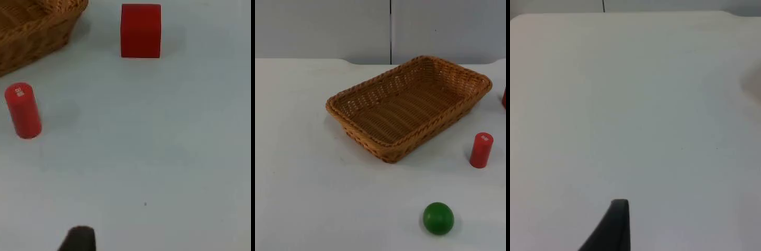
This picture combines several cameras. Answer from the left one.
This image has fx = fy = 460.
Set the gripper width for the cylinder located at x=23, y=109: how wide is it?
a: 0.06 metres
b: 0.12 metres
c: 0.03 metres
c
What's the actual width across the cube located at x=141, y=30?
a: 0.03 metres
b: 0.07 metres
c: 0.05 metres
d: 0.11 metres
c
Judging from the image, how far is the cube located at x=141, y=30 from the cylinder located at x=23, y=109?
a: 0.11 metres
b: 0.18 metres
b
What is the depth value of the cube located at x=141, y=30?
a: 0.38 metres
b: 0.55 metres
b
